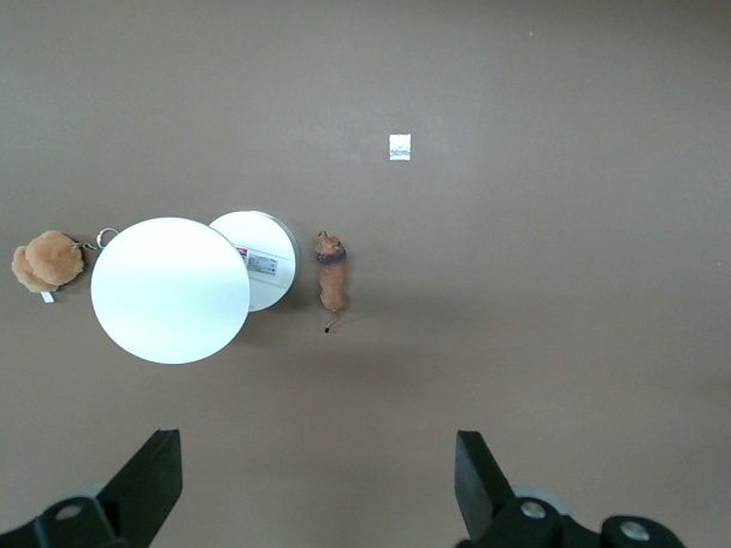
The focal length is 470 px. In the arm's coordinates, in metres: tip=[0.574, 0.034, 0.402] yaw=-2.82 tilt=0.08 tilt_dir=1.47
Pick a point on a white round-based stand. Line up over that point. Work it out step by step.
White round-based stand: at (170, 281)
Spot straight below the gripper: (351, 263)
Error right in the picture ~ -0.133 m
Error up in the picture ~ 0.022 m, ignoring height (the point only appears below the landing spot because of the viewpoint)
Picture right, in the arm's axes = (cos(yaw), sin(yaw)) = (cos(-2.82), sin(-2.82)) = (-0.949, -0.316)
Picture up, in the arm's axes = (-sin(yaw), cos(yaw)) = (0.316, -0.949)
Move = error right * picture right + error up * picture up = -0.133 * (-0.949, -0.316) + 0.022 * (0.316, -0.949) = (0.133, 0.021) m
New position = tip + move = (0.574, 0.034) + (0.133, 0.021) = (0.707, 0.055) m
Distance to move = sqrt(0.133**2 + 0.021**2) = 0.135 m
Lined up to begin with (within 0.02 m)? 0.135 >= 0.02, so no
